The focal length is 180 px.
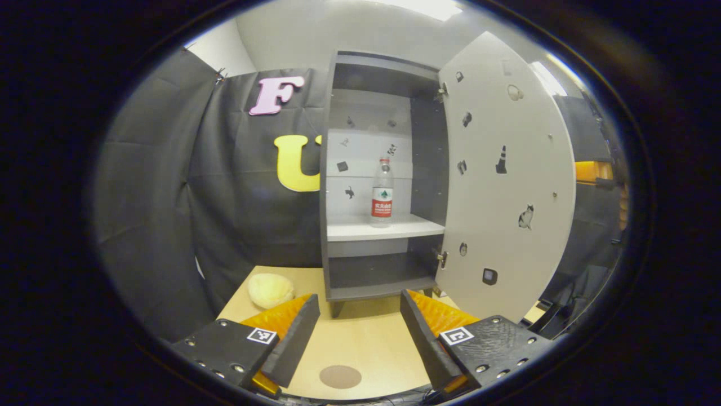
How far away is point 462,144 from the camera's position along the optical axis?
1.325 feet

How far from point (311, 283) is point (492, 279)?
2.223ft

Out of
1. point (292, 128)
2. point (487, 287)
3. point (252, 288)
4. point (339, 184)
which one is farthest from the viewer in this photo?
point (292, 128)

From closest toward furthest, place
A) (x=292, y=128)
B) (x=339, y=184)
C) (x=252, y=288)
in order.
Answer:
(x=252, y=288) → (x=339, y=184) → (x=292, y=128)

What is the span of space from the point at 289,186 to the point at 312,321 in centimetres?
74.5

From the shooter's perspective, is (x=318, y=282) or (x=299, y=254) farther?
(x=299, y=254)

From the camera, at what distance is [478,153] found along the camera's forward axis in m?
0.347

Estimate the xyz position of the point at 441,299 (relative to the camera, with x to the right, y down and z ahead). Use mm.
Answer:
(324, 419, 572)

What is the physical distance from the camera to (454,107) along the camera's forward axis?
15.69 inches

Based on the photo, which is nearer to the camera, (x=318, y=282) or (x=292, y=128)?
(x=318, y=282)

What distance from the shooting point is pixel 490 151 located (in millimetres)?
303

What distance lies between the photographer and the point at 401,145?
28.20 inches

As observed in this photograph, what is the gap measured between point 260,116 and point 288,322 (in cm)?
103.3

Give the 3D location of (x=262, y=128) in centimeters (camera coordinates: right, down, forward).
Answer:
(-50.2, -45.1, 75.2)

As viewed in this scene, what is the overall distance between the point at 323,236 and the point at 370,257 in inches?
14.27

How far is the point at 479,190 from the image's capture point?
358 mm

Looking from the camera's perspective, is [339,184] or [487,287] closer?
[487,287]

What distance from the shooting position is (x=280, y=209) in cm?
77.7

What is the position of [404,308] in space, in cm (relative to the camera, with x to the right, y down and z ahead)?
(3.7, 9.7, 12.5)

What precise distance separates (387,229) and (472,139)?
366 millimetres

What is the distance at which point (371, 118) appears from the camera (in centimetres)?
68.5

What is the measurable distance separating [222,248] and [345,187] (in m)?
0.753

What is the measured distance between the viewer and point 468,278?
1.186ft
